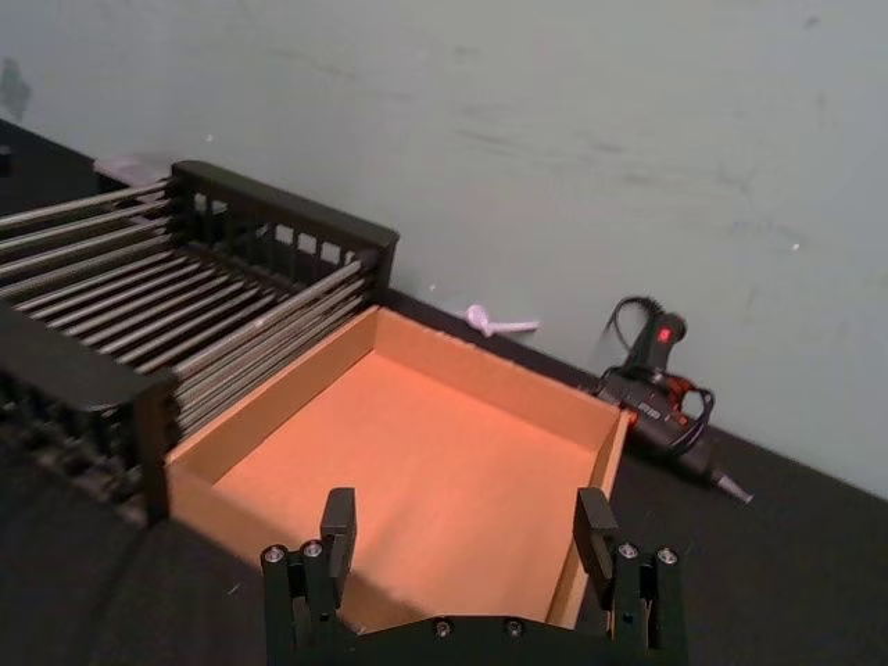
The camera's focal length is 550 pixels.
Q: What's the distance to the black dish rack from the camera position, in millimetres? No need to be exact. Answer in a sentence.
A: The camera sees the black dish rack at a depth of 390 millimeters.
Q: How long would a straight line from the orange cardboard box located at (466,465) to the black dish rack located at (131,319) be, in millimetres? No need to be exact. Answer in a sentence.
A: Between the orange cardboard box located at (466,465) and the black dish rack located at (131,319), the distance is 261 millimeters.
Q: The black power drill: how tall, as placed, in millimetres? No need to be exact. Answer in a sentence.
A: The black power drill rises 74 millimeters from the work surface.
